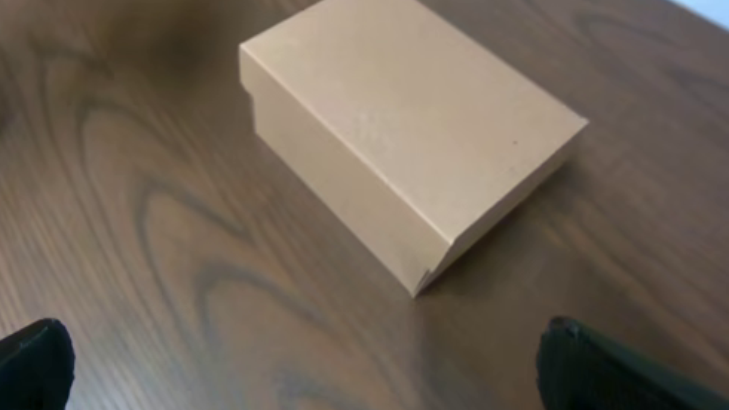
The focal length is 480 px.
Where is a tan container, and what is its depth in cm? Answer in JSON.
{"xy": [417, 132], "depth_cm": 29.4}
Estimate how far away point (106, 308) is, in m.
0.342
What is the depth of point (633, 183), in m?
0.395
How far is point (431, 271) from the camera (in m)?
0.294
